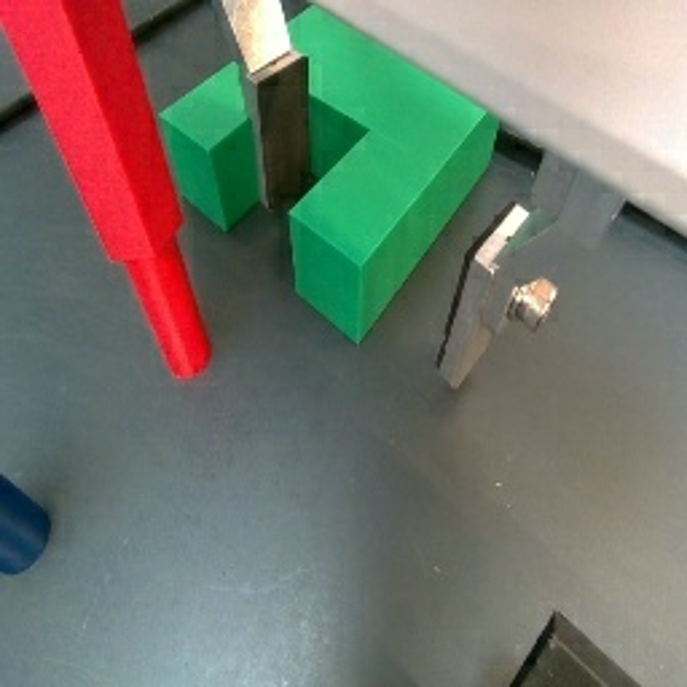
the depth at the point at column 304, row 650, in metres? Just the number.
0.107
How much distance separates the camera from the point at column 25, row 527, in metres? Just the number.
0.112
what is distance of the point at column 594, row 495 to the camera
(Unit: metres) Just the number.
0.125
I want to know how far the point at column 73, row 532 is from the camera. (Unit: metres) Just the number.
0.120
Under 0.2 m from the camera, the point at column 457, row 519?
Yes.
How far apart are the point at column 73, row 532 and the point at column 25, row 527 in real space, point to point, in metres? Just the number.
0.012
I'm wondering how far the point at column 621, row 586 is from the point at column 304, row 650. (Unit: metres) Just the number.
0.087
